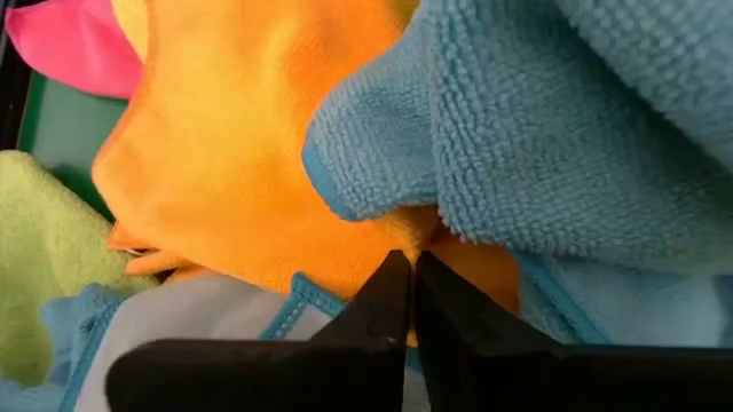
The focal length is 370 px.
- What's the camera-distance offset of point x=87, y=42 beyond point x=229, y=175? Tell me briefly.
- Just about 12.5cm.
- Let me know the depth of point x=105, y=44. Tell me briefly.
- I'd say 25.7cm.
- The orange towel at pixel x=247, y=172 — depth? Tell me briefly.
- I'd estimate 13.7cm.
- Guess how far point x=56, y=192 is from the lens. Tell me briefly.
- Depth: 23.8cm.
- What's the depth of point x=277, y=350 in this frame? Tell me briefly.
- Maybe 3.5cm.
